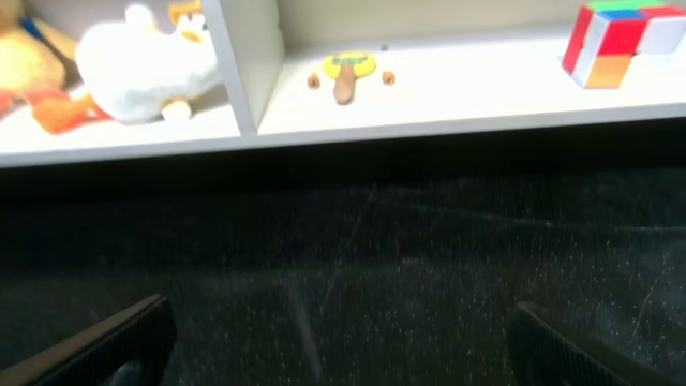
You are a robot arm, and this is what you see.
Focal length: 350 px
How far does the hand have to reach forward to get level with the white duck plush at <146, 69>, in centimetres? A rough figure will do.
19 centimetres
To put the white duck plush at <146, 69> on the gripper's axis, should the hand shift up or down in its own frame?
Up
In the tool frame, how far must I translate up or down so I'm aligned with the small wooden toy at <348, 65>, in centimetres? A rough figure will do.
3 centimetres up
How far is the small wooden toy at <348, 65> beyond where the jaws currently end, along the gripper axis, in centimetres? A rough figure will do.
26 centimetres
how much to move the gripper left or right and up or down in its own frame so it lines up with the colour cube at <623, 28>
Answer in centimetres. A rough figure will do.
19 centimetres right / 6 centimetres up
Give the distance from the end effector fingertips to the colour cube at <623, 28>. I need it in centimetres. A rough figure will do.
28 centimetres
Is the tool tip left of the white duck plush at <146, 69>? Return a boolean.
False
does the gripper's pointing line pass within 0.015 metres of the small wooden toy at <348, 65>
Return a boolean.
False
